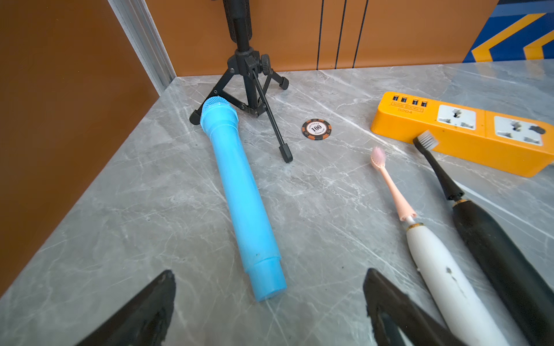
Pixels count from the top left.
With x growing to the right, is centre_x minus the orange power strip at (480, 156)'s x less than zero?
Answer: Yes.
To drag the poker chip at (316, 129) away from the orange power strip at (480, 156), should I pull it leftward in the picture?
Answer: Yes.
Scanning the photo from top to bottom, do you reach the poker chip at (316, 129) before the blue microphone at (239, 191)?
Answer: Yes.
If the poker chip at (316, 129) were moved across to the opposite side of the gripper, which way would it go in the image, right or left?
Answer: Left.
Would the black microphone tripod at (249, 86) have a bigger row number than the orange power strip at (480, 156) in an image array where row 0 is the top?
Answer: No.
